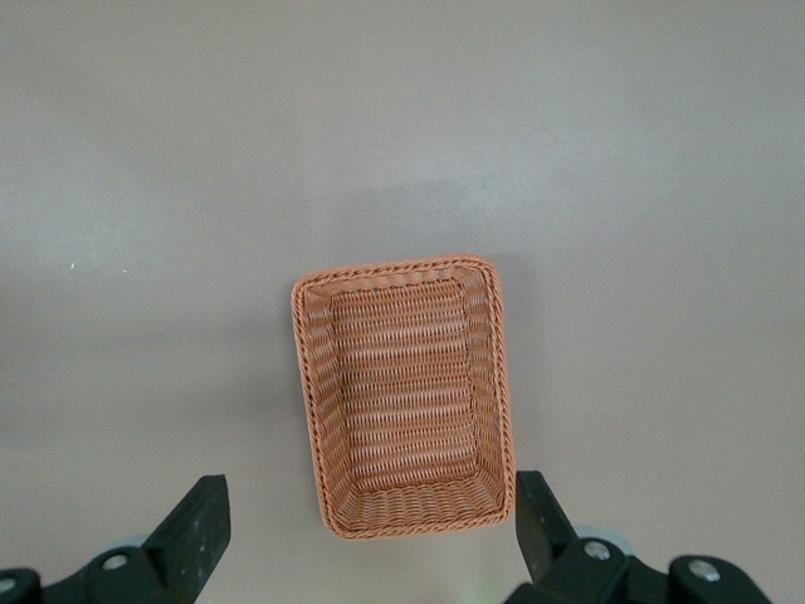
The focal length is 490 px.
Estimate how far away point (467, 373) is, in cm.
63.5
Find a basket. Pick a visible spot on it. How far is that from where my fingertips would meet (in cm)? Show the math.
Where the fingertips would meet: pixel (373, 481), depth ≈ 16.4 cm
Basket: pixel (400, 351), depth ≈ 63.3 cm
Forward = object depth - fingertip depth = 63.3 - 16.4 = 46.9 cm
Right of the fingertips ≈ 0.4 cm
Down from the fingertips ≈ 0.2 cm
Distance = sqrt(forward^2 + right^2 + down^2) = sqrt(46.9^2 + 0.4^2 + 0.2^2) = 46.9 cm
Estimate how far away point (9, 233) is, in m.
0.623
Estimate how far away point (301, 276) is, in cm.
62.5
